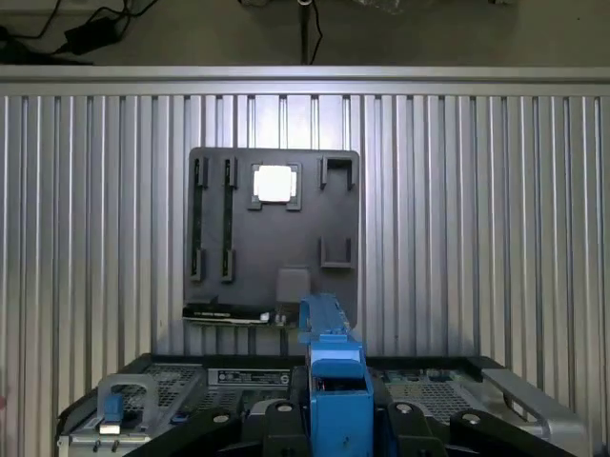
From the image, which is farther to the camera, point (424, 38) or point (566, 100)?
point (424, 38)

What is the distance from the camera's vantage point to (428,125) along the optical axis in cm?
47.0

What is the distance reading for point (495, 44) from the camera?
132.7 centimetres

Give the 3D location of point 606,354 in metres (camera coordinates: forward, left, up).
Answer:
(0.460, -0.375, -0.151)

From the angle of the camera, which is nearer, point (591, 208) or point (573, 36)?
point (591, 208)

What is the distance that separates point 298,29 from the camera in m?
1.317

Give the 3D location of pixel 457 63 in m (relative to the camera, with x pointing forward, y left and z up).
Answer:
(1.321, -0.546, 0.603)

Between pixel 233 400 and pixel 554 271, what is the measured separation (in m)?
0.418

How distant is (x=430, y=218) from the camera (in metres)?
0.464

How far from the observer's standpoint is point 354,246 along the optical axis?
0.424 m

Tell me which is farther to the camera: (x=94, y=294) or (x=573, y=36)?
(x=573, y=36)

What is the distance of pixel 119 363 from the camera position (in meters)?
0.451

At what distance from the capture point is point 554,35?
133.0cm

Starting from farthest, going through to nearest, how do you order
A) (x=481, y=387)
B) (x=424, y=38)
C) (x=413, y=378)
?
(x=424, y=38)
(x=413, y=378)
(x=481, y=387)

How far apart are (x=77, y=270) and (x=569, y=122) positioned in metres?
0.644

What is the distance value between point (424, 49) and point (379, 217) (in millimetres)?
1117

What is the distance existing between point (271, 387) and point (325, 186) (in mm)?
247

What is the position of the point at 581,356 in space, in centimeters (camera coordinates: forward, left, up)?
(46.0, -34.4, -15.4)

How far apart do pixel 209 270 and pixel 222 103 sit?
20.9 centimetres

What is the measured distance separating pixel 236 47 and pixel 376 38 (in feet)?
1.629

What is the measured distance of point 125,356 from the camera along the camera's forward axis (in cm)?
45.2

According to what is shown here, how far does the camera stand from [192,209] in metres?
0.439

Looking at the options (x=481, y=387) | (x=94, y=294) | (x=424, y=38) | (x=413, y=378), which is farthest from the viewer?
(x=424, y=38)
